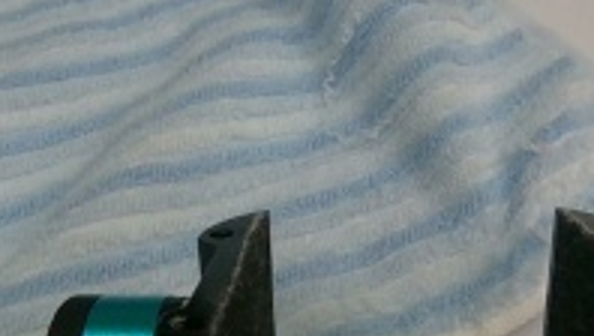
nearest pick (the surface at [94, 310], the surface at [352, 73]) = surface at [94, 310]
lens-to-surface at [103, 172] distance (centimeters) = 17.0
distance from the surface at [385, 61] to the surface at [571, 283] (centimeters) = 11.5
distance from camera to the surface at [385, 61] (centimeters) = 19.3
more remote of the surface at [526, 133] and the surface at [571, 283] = surface at [526, 133]
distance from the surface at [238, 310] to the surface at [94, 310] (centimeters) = 1.8
